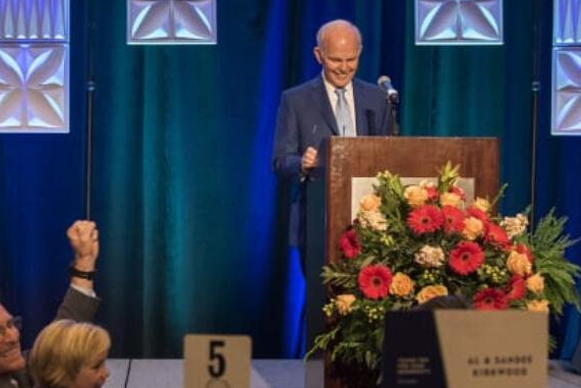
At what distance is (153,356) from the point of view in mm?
7910

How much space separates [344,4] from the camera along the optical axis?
8040 millimetres

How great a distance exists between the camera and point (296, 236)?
17.6 feet

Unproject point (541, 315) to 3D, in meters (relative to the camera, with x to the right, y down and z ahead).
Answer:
(0.32, 0.16, 1.66)

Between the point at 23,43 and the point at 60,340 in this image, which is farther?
the point at 23,43

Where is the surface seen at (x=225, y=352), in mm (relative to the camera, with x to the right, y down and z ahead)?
(-101, 247, 2007)

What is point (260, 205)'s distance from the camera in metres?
7.99

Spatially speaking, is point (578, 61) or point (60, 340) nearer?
point (60, 340)

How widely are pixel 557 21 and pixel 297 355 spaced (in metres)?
2.63

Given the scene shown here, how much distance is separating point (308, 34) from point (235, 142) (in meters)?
0.79

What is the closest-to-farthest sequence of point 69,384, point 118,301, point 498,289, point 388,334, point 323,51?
point 388,334, point 69,384, point 498,289, point 323,51, point 118,301

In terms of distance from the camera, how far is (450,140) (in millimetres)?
4459

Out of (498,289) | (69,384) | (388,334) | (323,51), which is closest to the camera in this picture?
(388,334)

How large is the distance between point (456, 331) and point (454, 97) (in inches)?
257

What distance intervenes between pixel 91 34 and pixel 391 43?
6.03ft

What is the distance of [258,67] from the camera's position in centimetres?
801

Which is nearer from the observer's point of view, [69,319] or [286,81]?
[69,319]

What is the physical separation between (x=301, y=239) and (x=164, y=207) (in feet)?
9.08

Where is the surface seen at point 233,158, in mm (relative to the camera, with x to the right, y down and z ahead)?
(-352, -218, 8005)

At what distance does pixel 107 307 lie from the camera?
7967 mm

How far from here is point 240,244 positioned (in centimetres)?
801

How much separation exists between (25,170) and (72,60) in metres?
0.73

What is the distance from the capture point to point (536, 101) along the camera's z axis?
8.08 metres
